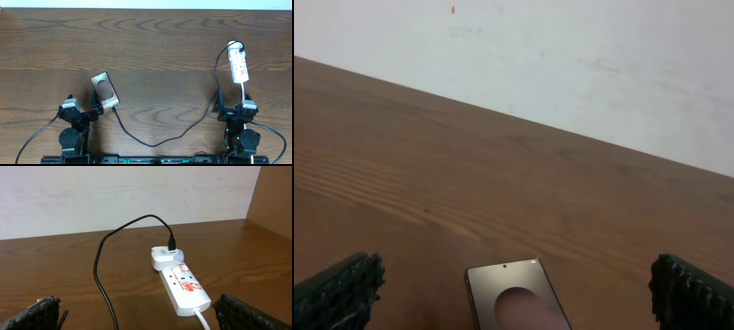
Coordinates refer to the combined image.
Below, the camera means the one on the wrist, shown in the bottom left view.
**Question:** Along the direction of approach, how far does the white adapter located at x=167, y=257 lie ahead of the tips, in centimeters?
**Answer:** Estimated 23.2 centimeters.

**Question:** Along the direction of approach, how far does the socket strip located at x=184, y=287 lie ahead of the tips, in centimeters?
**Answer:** Estimated 17.5 centimeters.

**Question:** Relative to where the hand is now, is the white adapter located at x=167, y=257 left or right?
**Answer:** That's right.

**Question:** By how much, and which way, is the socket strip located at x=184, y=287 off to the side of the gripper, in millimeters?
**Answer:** My estimate is 95 millimeters right.

